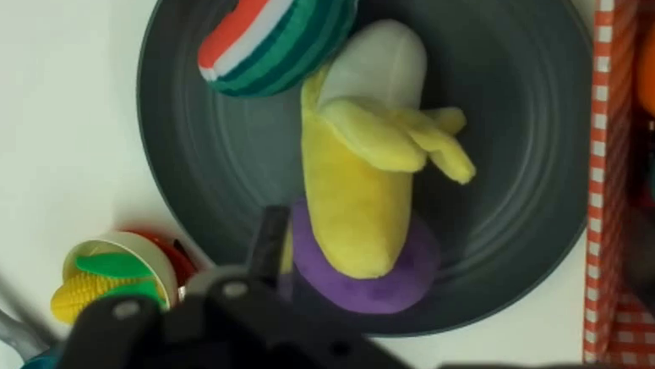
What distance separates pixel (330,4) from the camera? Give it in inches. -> 10.4 inches
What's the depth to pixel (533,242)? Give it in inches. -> 13.9 inches
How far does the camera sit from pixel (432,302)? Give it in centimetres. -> 37.7 centimetres
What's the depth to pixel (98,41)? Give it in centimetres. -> 39.2 centimetres
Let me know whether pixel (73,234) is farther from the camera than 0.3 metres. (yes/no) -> yes
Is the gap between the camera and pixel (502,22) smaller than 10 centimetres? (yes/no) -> no
